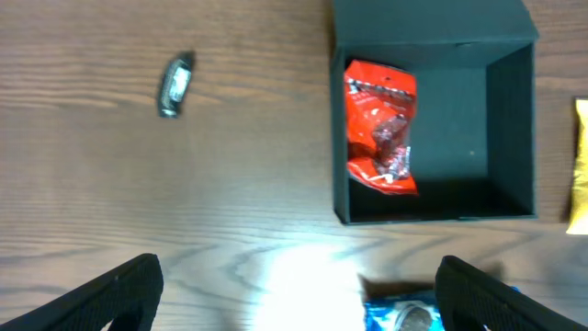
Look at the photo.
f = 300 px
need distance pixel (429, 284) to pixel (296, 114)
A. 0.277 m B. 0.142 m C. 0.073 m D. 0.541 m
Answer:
A
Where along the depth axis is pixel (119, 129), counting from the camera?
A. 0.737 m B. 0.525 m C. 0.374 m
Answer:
C
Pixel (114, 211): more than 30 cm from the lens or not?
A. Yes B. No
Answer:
A
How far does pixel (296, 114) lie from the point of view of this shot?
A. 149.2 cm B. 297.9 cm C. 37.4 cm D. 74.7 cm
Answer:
C
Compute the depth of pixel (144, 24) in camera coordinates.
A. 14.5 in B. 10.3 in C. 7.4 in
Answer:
A
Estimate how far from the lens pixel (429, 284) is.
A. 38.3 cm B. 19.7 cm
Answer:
A
